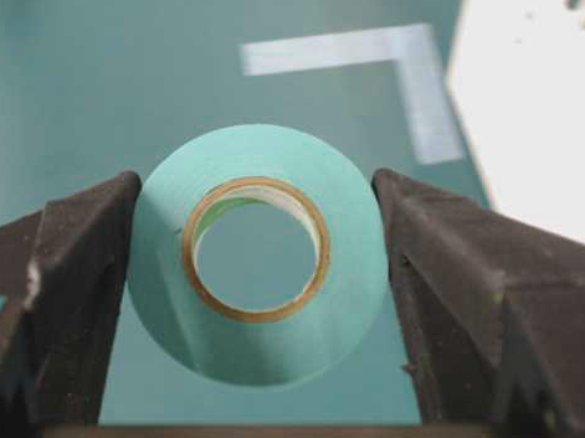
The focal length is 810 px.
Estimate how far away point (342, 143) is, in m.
0.35
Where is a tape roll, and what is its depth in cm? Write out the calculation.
Position in the image: (236, 166)
Edges: (257, 125), (257, 384)
Span in pixels = 384 - 125 = 259 px
Physical span ≈ 5.1 cm
Depth = focal length × physical span / span in pixels = 810 × 5.1 / 259 = 15.9 cm
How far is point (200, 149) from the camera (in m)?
0.17
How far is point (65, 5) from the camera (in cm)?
39.0
